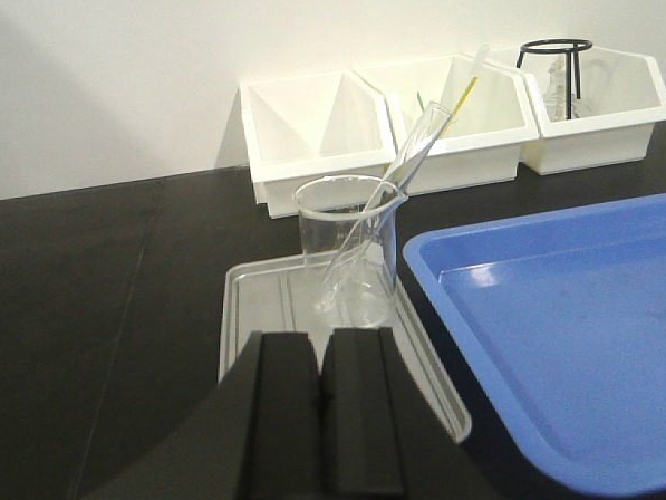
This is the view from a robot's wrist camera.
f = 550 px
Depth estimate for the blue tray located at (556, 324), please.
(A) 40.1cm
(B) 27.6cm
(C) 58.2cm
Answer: A
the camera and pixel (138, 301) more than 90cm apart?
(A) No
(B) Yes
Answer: A
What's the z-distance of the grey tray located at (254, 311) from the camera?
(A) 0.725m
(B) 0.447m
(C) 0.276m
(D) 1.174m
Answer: B
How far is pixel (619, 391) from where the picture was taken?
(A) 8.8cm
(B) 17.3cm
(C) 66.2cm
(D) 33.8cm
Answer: D
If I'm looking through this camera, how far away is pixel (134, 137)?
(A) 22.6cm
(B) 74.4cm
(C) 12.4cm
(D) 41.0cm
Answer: B
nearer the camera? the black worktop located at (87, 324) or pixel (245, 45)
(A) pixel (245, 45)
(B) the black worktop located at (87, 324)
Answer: B
